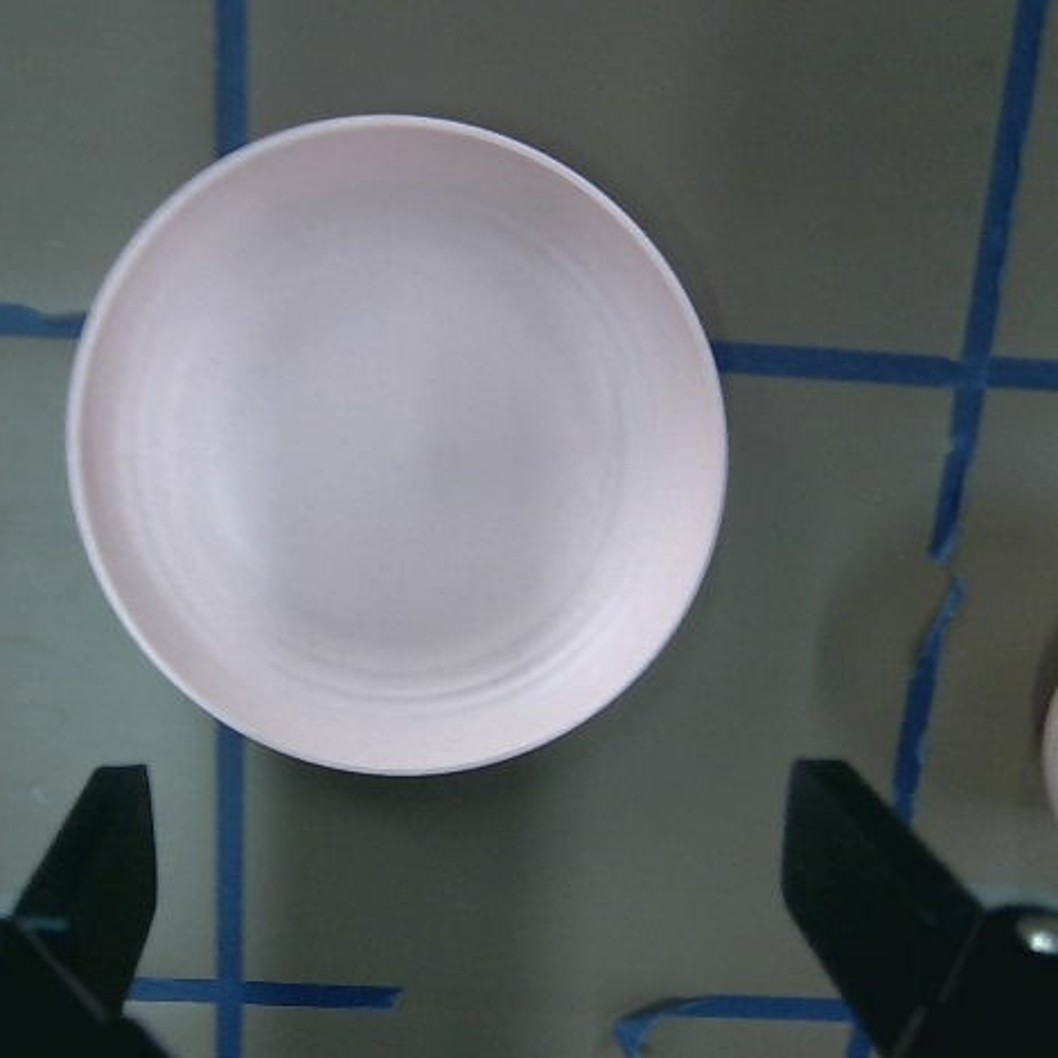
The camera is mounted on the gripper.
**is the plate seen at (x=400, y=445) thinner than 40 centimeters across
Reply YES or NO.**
YES

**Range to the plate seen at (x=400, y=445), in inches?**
Approximately 13.3 inches

